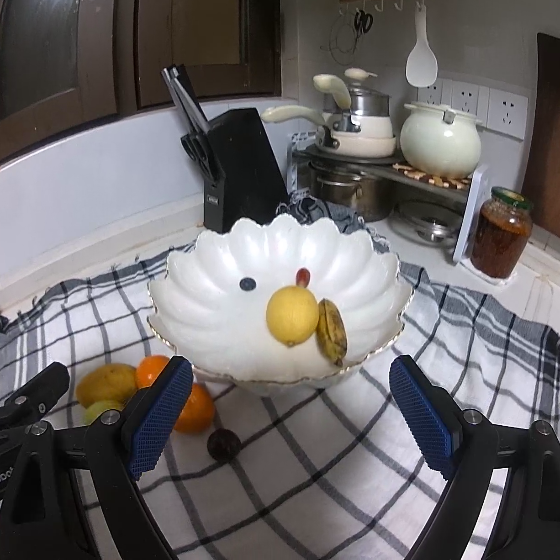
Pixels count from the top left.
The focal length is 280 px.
From where the picture was taken, the brownish oblong fruit near x=330, y=328 is about 0.275 m away.
The width of the lemon near x=292, y=309 is 0.053 m.
Between the jar near x=505, y=222 and the lemon near x=292, y=309, the one that lies farther from the camera is the jar.
Out of the dark round fruit near x=224, y=443 and the scalloped white bowl, closest to the camera is the dark round fruit.
